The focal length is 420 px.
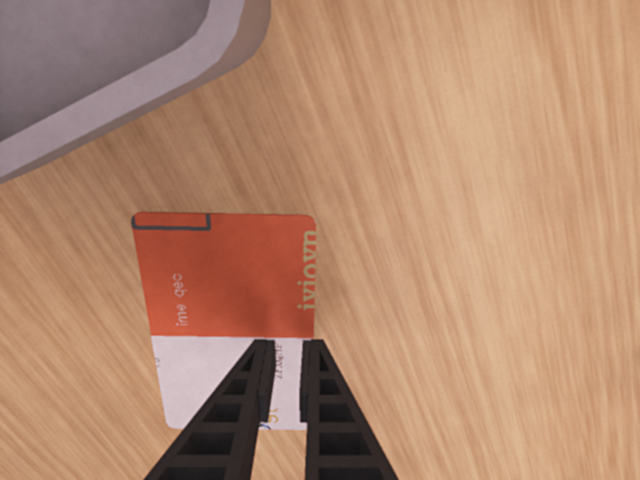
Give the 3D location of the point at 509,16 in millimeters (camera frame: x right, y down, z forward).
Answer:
(46, -54, 102)

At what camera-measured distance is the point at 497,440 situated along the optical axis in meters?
0.162

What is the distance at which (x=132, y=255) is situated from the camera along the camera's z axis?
0.419 feet

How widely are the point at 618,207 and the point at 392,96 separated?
7.5 centimetres

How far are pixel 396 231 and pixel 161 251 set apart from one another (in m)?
0.071

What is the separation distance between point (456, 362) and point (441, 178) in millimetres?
67

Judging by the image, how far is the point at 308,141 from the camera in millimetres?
114

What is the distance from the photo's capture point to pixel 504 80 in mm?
108

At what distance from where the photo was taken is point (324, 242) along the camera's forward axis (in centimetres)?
12.6

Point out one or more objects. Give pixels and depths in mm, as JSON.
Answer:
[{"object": "card", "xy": [226, 301], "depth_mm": 134}]

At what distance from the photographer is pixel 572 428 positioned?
15.9 cm

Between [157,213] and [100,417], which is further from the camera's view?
[100,417]

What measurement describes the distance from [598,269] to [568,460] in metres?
0.087

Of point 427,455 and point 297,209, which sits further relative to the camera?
point 427,455

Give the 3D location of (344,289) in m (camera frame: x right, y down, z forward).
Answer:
(0.008, 0.016, 0.133)

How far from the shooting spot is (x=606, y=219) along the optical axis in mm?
124

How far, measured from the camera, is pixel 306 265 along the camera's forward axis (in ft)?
0.422

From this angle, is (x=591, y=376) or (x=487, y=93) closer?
(x=487, y=93)
